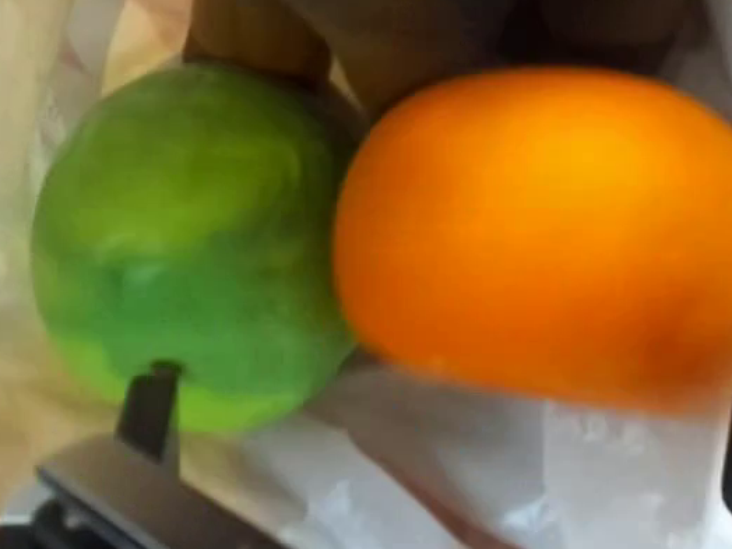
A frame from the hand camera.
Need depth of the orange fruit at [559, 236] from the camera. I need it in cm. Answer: About 16.6 cm from the camera.
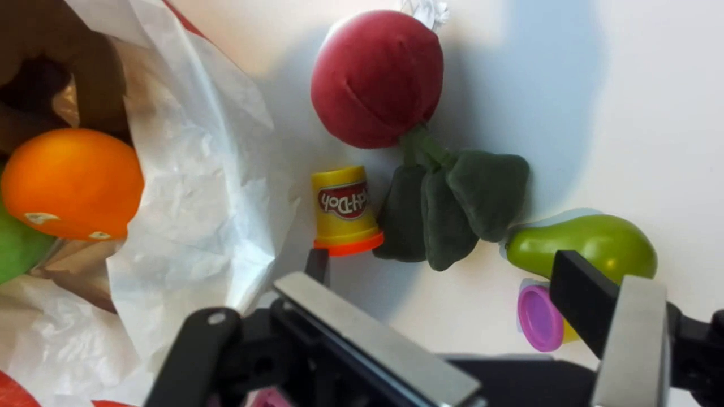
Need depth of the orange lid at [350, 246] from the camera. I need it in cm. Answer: About 27.5 cm from the camera.
